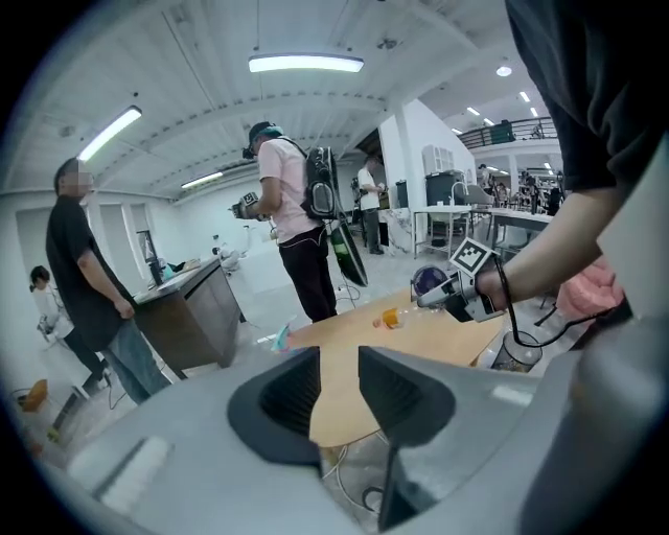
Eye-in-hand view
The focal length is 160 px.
The point at (226, 171) lies at roughly three hundred thirty centimetres from the camera.
The extra depth of the point at (465, 165) over the point at (451, 271) is one hundred sixty-three centimetres.
In this photo, of the point at (416, 185) and the point at (447, 216), the more distant one is the point at (416, 185).
Going straight from the point at (482, 308) to the point at (226, 171) covers five hundred twenty-one centimetres.
The distance from the camera to the point at (482, 308) is twenty-three centimetres.
The estimated depth of the point at (369, 264) from the camera is two hundred fifty-three centimetres.
